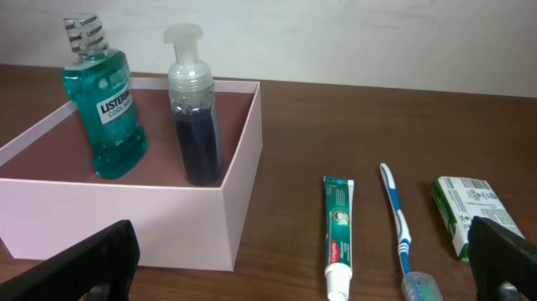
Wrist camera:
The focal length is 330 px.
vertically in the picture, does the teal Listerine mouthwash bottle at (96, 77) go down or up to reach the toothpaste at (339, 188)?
down
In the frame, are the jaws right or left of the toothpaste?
left
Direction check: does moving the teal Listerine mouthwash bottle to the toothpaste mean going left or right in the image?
right
